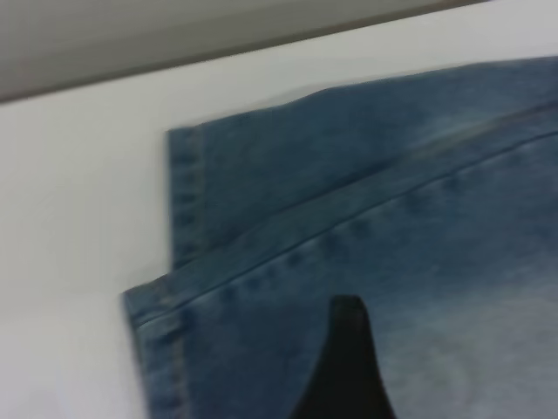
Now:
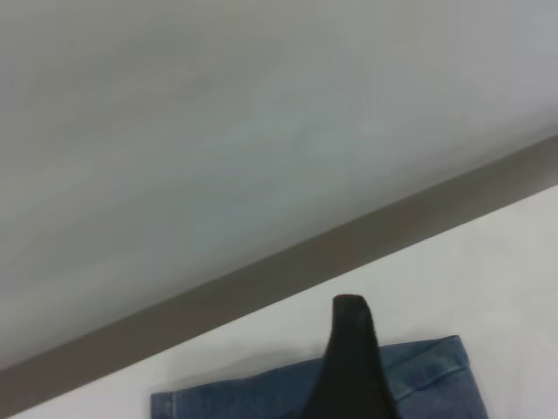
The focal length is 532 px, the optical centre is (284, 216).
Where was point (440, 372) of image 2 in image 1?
out of view
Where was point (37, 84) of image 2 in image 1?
out of view
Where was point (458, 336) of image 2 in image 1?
out of view
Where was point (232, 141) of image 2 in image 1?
out of view
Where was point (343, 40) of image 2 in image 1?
out of view
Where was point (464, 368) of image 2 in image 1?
out of view
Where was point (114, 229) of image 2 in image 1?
out of view
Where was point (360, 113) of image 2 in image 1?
out of view
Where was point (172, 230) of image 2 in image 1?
out of view
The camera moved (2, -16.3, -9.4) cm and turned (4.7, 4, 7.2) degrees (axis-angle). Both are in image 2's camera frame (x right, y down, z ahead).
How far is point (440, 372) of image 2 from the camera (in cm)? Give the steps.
Same point in image 1: out of view, so can't triangulate
Depth by eye ≈ 41.5 cm
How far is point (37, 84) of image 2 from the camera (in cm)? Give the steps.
Same point in image 1: out of view, so can't triangulate
Depth by eye ≈ 45.8 cm
